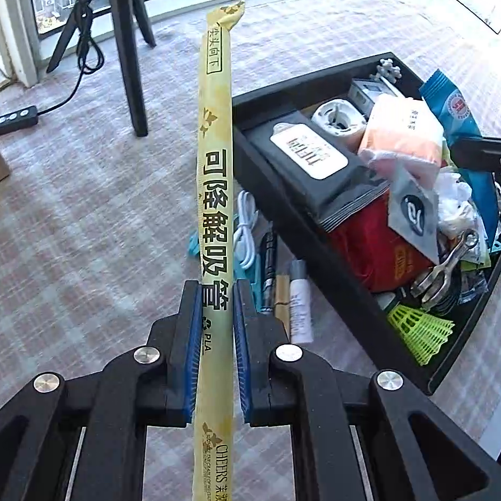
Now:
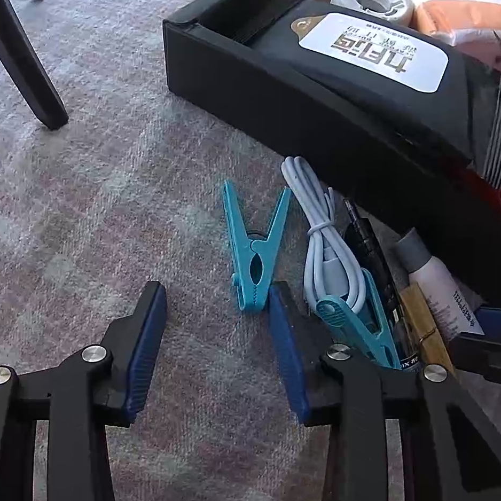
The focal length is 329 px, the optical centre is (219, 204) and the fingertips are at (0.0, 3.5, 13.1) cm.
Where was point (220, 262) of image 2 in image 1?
[192, 225]
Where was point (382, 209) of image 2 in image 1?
[286, 239]
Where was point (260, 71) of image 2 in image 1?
[241, 148]
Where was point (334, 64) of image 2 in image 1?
[279, 154]
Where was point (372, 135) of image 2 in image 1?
[280, 194]
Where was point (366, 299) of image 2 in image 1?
[252, 265]
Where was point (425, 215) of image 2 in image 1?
[307, 251]
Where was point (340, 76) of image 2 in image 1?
[278, 160]
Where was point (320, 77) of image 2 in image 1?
[269, 158]
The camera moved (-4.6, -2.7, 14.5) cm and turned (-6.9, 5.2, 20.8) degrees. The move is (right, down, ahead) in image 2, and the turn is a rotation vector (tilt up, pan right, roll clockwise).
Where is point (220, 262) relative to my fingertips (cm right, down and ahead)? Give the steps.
In image 1: (192, 225)
Lens distortion: small
Without the rotation = (192, 225) rotated by (6.9, -5.2, -20.8) degrees = (165, 200)
Parallax in y = 200 − 262 = -62 px
Pixels from centre = 200 − 204 = -4 px
Depth = (focal length × move down − pixels from centre × move ahead) ÷ parallax = (329 × (-2.7) − (-4) × 14.5) ÷ (-62) = (-888.3 − (-58)) ÷ (-62) = -830.3 ÷ (-62) = 13.4 cm
Right of the camera = (x − centre x) × depth ÷ focal length = (220 − 219) × 13.4 ÷ 329 = 0.0 cm
Down from the camera = (y − centre y) × depth ÷ focal length = (262 − 204) × 13.4 ÷ 329 = 2.4 cm
Offset = (right, down, depth) − fingertips = (0.0, 2.4, 13.4) − (0.0, 3.5, 13.1) = (0.0, -1.1, 0.3) cm
Is that point where the fingertips would close? maybe
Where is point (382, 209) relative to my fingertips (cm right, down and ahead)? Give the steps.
In image 1: (286, 239)
Lens distortion: too large to triangulate
Depth by eye ≈ 14.0 cm
Right of the camera ≈ 7.6 cm
Down from the camera ≈ 0.2 cm
Offset = (right, down, depth) − fingertips = (7.6, 0.2, 14.0) − (0.0, 3.5, 13.1) = (7.6, -3.3, 0.9) cm
Is that point where the fingertips would close? no
